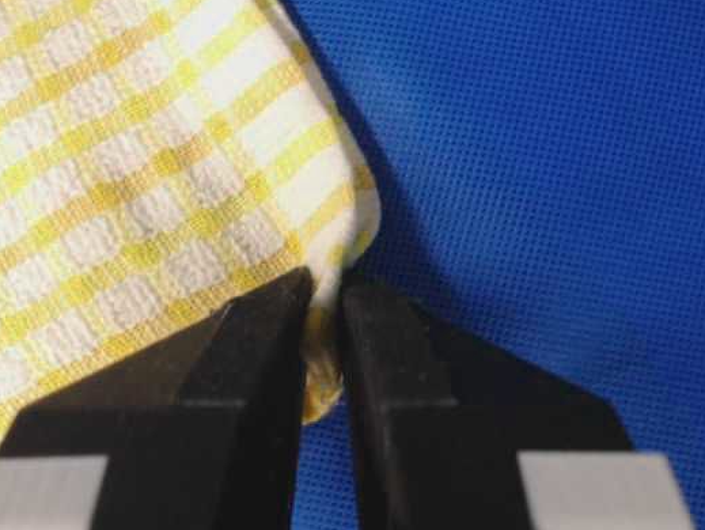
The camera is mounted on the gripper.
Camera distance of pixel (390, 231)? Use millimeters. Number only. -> 170
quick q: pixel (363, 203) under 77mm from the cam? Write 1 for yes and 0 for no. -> 0
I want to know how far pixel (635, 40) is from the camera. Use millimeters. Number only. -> 173
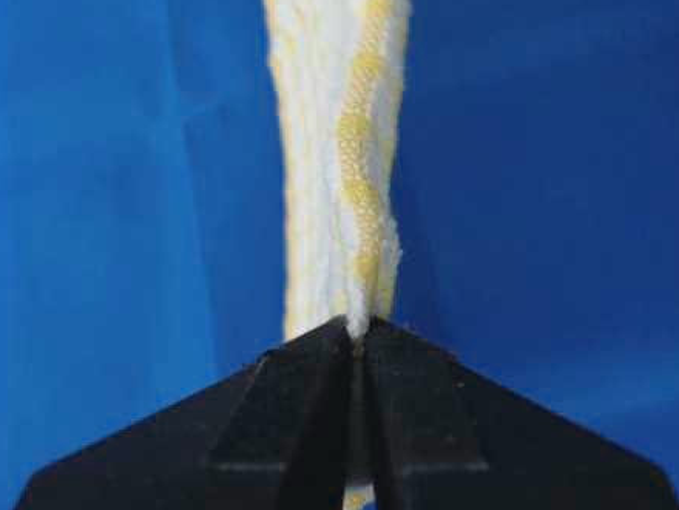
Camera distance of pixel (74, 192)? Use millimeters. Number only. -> 344
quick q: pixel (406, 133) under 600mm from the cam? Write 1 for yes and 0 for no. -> 1
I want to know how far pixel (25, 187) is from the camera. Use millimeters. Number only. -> 348
